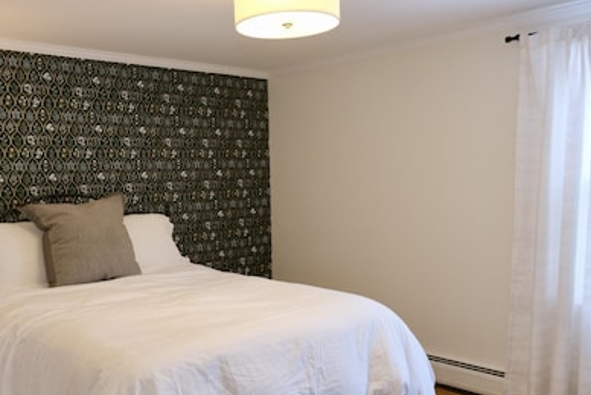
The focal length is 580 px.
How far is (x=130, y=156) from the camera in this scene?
405 cm

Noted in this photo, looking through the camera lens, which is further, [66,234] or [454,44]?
[454,44]

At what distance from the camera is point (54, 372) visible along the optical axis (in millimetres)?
2057

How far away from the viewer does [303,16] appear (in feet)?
7.62

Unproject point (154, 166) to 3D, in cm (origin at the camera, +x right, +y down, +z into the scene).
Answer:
(-102, -22, 418)

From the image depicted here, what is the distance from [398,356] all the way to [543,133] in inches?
62.6

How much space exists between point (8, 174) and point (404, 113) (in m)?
2.60

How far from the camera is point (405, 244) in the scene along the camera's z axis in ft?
13.4

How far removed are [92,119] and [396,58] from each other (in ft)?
6.86

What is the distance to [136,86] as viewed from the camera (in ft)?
13.4

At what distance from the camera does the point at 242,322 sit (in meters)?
2.32

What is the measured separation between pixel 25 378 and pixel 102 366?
1.73 ft

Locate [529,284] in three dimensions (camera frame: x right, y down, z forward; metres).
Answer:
(1.33, 0.50, 3.44)

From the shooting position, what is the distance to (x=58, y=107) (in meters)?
3.69

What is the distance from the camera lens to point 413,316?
13.4 feet

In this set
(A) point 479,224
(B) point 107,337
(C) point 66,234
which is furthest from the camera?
(A) point 479,224

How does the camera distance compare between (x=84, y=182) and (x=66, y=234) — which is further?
(x=84, y=182)

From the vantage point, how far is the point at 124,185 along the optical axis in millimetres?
4002

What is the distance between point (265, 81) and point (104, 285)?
2511 mm

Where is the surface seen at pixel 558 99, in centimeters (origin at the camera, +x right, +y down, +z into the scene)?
(140, -51, 332)

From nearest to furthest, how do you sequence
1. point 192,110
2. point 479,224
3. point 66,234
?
point 66,234
point 479,224
point 192,110

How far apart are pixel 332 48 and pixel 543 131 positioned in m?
1.47
